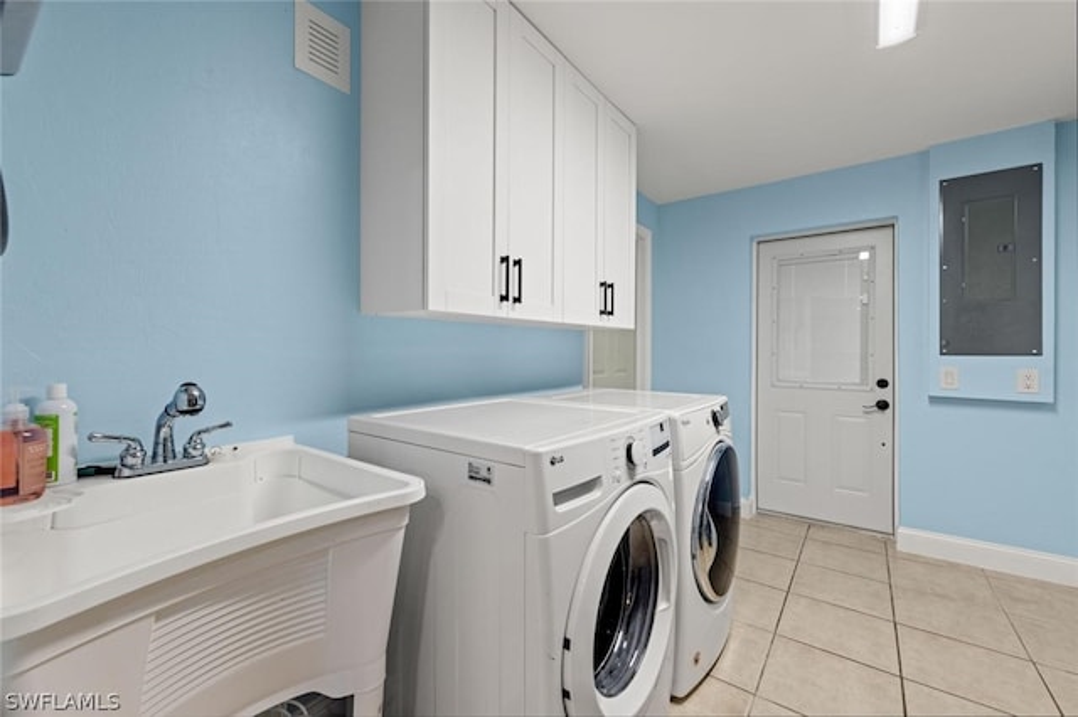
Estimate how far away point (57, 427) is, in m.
0.931
